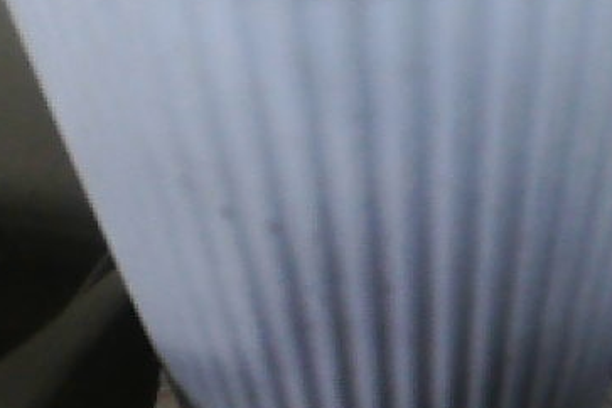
To center the light blue ribbed cup seen at (365, 0) on the tool axis, the gripper moves 0.3 centimeters left and 5.8 centimeters up.
Looking through the camera, the light blue ribbed cup seen at (365, 0) is about 5.2 centimeters away.
